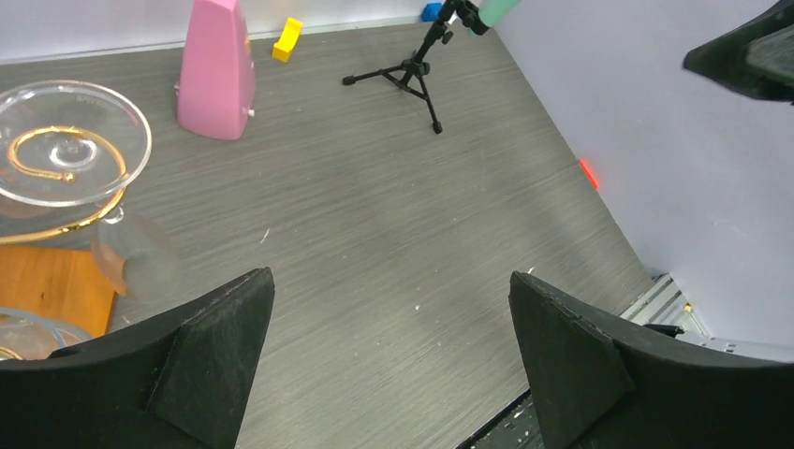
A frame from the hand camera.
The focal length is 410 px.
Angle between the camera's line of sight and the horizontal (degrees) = 58
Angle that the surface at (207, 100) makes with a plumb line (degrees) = 13
